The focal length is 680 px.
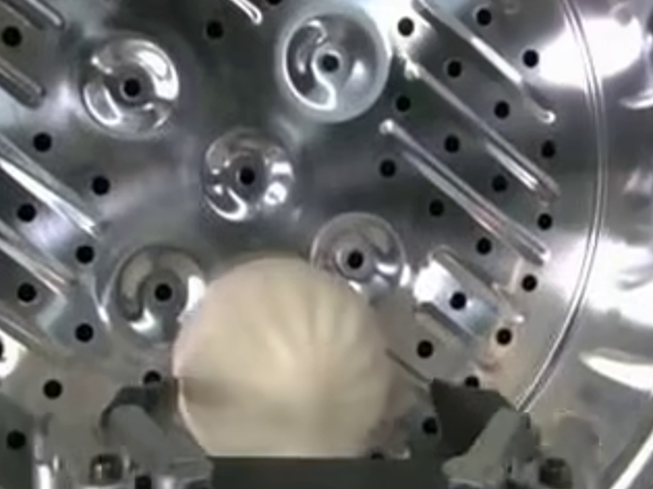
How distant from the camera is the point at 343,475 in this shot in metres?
0.160

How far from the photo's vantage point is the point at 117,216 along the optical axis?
23.2 centimetres

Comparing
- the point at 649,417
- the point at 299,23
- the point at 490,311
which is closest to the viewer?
the point at 649,417

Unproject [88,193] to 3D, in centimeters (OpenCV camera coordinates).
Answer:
(-8.3, -1.8, 23.0)

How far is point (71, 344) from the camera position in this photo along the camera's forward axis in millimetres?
232

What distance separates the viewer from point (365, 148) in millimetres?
252

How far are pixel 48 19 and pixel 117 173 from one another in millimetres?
56

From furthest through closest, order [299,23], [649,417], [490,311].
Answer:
1. [490,311]
2. [299,23]
3. [649,417]

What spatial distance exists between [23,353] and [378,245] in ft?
0.436

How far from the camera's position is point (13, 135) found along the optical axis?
22.2cm

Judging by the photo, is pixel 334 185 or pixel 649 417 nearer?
pixel 649 417

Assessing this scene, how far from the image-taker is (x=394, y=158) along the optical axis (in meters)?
0.256

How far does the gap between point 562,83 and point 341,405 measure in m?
0.149

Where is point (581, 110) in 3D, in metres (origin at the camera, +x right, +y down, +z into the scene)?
(0.098, -0.052, 0.269)

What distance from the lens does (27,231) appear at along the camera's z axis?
0.227 meters

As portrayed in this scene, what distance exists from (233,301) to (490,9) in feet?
0.478

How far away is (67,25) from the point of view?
0.223m

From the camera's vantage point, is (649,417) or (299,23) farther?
(299,23)

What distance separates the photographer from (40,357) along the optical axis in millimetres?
230

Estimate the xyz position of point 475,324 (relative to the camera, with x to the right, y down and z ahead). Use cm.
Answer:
(5.8, 3.1, 27.0)

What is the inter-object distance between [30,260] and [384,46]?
0.486 feet

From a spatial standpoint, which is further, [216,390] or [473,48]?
[473,48]

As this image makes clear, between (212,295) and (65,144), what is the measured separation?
73 millimetres
